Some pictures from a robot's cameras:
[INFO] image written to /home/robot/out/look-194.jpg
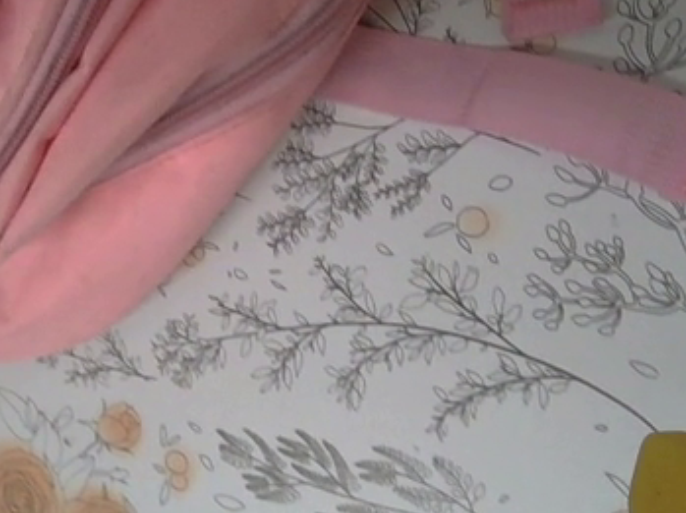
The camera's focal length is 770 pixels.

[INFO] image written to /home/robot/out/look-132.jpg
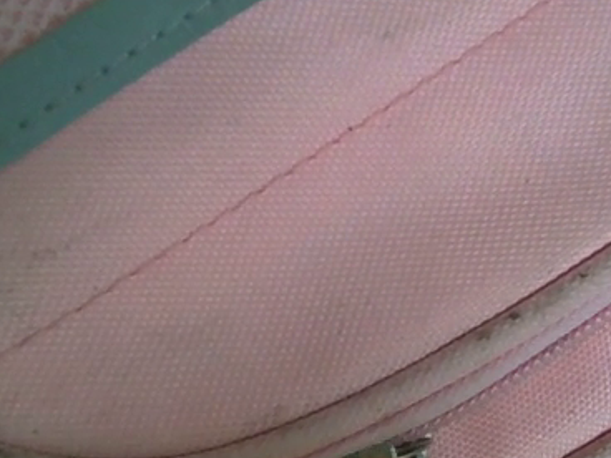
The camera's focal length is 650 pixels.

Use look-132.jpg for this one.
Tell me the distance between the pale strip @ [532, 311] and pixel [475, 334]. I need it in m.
0.008 metres.
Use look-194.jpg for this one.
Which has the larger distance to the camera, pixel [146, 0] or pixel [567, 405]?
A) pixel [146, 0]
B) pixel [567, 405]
B
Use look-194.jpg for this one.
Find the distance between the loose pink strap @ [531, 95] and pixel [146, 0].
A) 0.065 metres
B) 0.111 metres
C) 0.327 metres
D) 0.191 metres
B
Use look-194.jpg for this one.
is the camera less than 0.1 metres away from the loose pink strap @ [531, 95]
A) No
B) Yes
A
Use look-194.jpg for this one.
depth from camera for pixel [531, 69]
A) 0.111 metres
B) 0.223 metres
B
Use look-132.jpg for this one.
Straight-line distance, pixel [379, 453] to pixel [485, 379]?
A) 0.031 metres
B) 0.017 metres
B
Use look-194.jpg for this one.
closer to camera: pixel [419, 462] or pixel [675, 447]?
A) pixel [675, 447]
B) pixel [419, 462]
A
